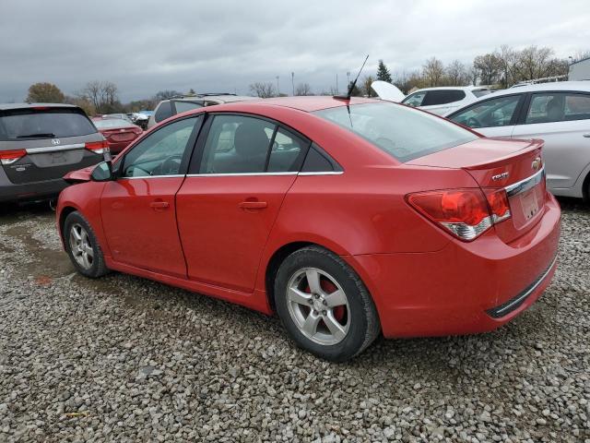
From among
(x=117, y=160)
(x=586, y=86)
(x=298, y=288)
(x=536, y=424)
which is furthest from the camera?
(x=586, y=86)

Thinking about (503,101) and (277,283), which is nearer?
(277,283)

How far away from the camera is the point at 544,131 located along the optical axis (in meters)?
5.54

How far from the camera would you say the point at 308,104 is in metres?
3.12

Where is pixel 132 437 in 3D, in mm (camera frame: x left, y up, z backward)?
(804, -1068, -2340)

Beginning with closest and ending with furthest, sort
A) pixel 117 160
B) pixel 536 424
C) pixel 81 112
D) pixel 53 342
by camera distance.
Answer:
1. pixel 536 424
2. pixel 53 342
3. pixel 117 160
4. pixel 81 112

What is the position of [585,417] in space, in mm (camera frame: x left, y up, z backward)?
(-1352, -911, -2201)

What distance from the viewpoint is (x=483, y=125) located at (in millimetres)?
6227

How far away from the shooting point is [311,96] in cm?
359

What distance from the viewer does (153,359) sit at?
3016 mm

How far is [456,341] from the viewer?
2.87m

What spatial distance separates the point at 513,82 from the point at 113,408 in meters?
70.2

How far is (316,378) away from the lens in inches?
105

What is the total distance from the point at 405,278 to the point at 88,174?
3.22m

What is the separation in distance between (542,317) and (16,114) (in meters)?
7.27

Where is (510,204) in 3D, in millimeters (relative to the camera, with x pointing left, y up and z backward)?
(-1083, 86, -2383)

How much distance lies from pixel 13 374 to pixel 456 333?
2673 mm

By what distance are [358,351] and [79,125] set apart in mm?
6690

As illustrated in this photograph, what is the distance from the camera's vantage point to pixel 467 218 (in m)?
2.20

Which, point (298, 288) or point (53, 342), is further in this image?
point (53, 342)

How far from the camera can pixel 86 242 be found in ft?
14.6

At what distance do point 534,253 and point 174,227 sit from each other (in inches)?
89.8

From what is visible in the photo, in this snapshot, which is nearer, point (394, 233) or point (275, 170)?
point (394, 233)
